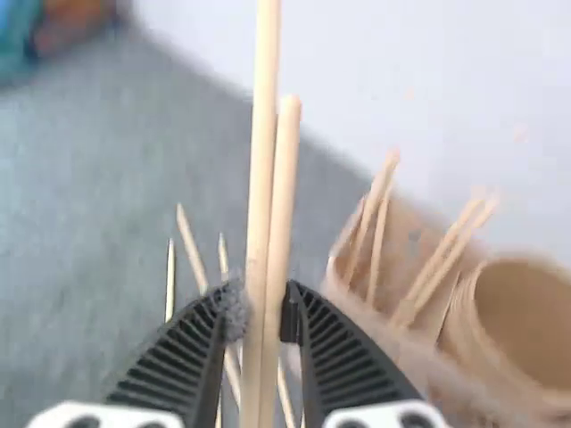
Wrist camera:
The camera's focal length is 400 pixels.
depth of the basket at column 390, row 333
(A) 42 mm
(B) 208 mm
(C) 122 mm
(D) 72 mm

(B) 208 mm

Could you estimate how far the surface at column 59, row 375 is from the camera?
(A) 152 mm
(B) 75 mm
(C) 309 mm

(C) 309 mm

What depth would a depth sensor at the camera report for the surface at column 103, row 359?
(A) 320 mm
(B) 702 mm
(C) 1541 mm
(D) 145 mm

(A) 320 mm

